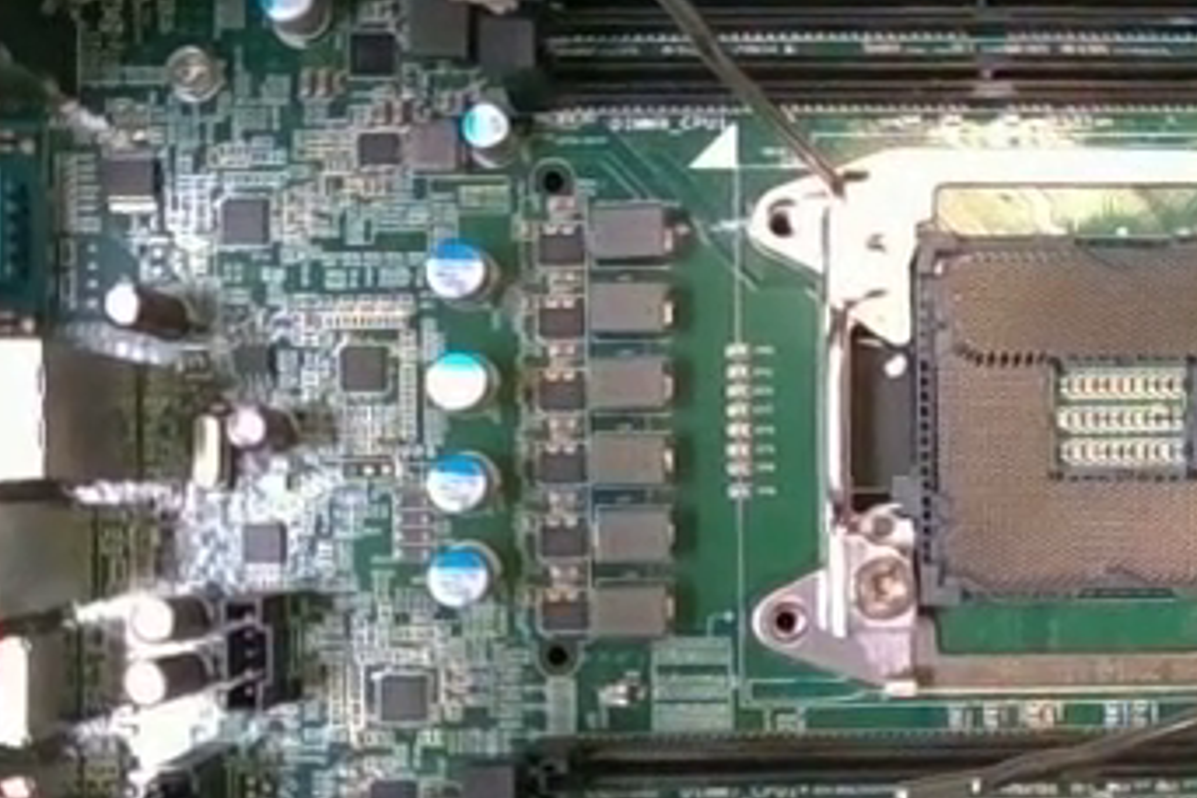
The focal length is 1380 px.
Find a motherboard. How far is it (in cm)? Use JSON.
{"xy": [694, 537], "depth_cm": 19.6}
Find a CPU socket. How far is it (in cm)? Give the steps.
Position in the image: (1132, 372)
Edge pixels: (1128, 150), (1132, 686)
Apparent size = sqrt((1132 - 1128)**2 + (686 - 150)**2) = 536 px
Actual size ~ 7.7 cm
Distance = focal length * actual size / apparent size = 1380 * 7.7 / 536 = 19.8 cm
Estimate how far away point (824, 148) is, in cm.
19.6
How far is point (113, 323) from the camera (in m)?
0.188
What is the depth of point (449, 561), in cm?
18.7
